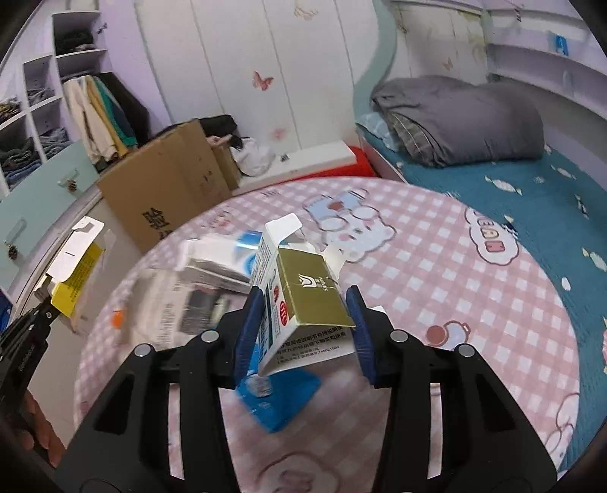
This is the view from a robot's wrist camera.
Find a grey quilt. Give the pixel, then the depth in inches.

(463, 121), 27 inches

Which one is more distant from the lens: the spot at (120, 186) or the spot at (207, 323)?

Farther: the spot at (120, 186)

